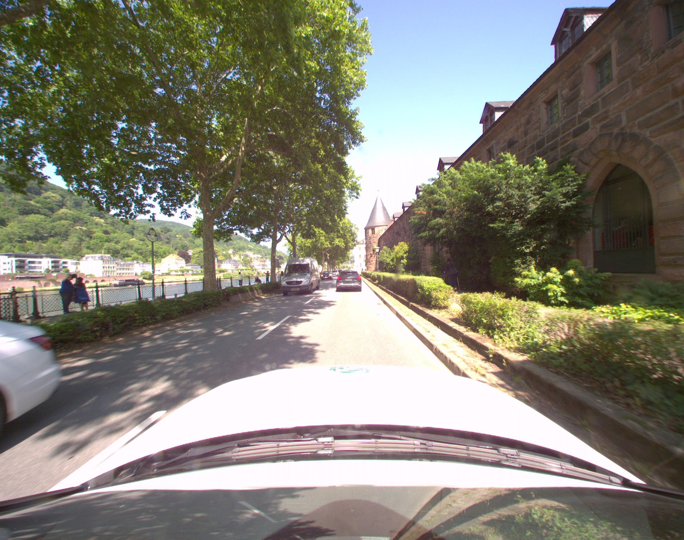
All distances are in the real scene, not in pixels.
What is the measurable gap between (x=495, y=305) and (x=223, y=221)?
2791 centimetres

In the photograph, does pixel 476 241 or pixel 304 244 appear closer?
pixel 476 241

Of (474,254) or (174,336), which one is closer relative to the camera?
(174,336)

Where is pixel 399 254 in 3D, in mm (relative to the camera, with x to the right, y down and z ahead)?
(6078, -1608, 29525)

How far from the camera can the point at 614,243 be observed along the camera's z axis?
8637mm

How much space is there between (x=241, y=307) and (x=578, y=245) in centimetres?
1414

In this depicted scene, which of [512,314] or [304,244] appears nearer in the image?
[512,314]

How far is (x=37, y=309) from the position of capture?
2825 mm

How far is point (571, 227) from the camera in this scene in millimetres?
8937

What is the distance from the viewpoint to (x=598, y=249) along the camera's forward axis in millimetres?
9472

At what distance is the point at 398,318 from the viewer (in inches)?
311

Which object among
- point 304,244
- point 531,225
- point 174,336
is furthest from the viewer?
point 304,244

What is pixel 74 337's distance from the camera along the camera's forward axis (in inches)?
117

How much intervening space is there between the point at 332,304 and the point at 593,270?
993cm

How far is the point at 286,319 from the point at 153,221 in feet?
53.6

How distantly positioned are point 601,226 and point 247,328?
12.7 m

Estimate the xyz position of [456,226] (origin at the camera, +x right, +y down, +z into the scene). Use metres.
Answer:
(5.20, -1.97, 12.13)

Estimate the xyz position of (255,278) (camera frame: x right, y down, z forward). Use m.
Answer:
(-11.62, 1.26, 32.65)

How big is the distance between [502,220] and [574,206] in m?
2.12

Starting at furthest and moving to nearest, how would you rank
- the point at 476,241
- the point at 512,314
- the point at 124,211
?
the point at 124,211 → the point at 476,241 → the point at 512,314

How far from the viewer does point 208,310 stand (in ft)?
35.6

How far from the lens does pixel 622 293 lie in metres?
7.01

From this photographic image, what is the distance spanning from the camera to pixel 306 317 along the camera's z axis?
325 inches
